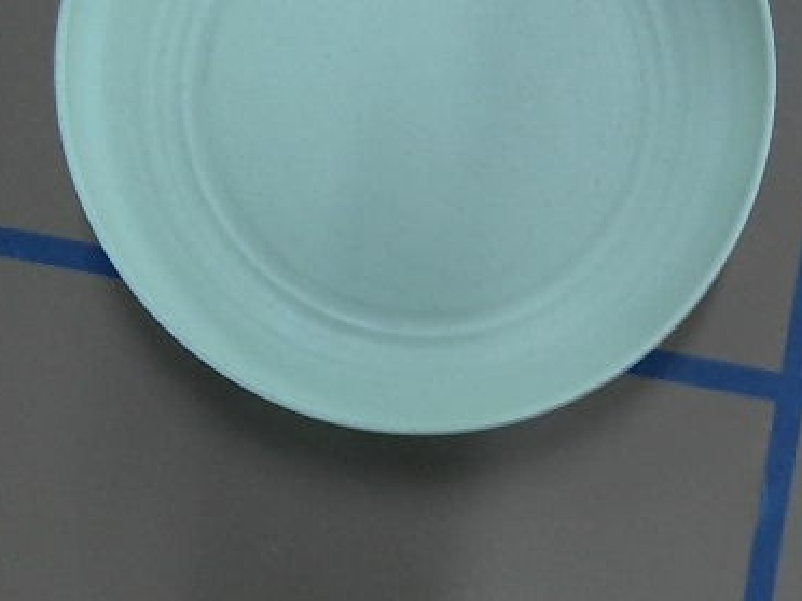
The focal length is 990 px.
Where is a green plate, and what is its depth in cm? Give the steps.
Location: (419, 95)
Opposite edges: (63, 130), (768, 130)
Size in the image = 768 - 63 = 705 px
Real size ~ 22.7 cm
Distance from the camera = focal length * real size / size in the image = 990 * 22.7 / 705 = 31.9 cm
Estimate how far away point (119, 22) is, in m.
0.325
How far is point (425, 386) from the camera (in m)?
0.331
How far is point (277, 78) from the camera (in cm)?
34.1
